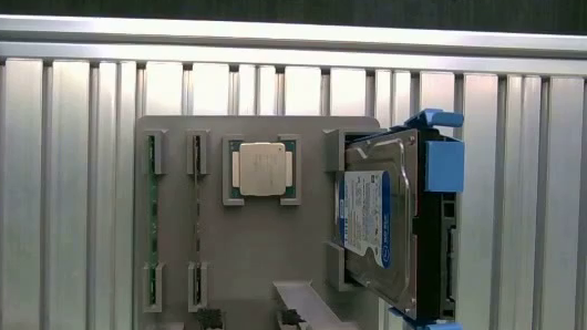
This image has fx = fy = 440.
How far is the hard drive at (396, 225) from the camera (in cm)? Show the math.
True size ≈ 10.3 cm
Opposite edges: (392, 305), (403, 127)
Apparent size = √((403 - 392)² + (305 - 127)²) = 178 px
Depth = focal length × true size / apparent size = 440 × 10.3 / 178 = 25.5 cm
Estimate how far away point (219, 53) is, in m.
0.376
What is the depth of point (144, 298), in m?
0.350
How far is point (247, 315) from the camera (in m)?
0.372
